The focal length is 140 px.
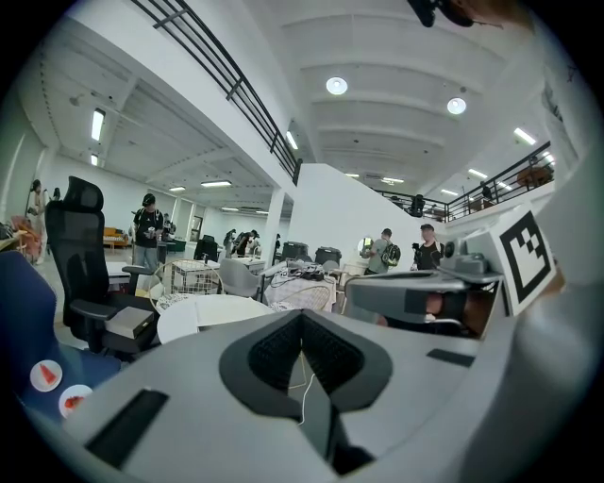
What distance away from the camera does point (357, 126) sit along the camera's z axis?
4.57m

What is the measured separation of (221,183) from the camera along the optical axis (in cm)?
338.5

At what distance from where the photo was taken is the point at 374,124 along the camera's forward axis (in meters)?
4.20

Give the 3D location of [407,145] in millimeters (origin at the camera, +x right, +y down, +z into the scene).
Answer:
(4587, -4149, 4660)

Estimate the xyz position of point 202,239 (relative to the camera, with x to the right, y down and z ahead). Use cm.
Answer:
(-254.2, -4.8, 323.3)

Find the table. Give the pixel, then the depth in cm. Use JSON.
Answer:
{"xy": [204, 311], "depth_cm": 40.7}

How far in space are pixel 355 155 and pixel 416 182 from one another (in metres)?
4.28

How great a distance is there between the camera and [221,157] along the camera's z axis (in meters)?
2.35

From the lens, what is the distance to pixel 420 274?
0.455 feet

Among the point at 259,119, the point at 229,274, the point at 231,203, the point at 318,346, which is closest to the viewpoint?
the point at 318,346

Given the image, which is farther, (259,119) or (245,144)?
(259,119)

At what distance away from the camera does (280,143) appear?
3334 millimetres

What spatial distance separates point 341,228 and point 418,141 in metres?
5.34

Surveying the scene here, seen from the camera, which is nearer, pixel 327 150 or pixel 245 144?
pixel 245 144

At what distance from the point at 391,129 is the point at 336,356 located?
699.3 cm

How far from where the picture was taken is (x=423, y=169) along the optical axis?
5625 millimetres

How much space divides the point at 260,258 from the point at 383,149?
274.79 inches

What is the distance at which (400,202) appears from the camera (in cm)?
508.0
